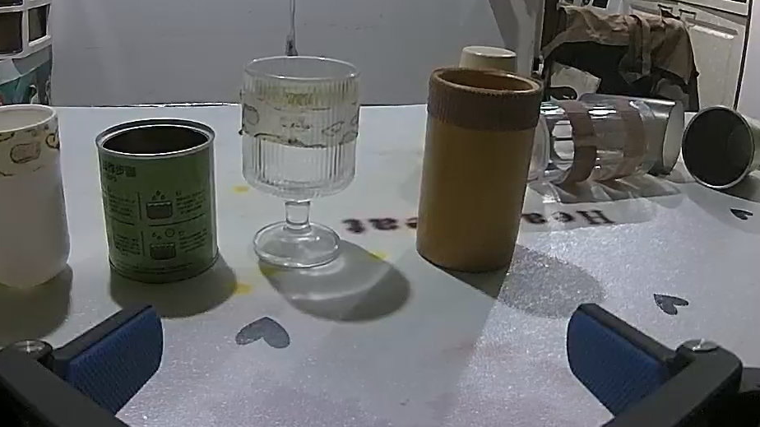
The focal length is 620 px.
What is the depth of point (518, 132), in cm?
35.9
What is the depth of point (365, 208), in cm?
47.4
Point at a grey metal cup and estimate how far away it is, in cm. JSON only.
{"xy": [725, 146], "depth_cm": 54.7}
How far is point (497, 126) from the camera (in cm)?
35.3
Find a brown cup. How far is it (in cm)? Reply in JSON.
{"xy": [482, 119], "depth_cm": 35.2}
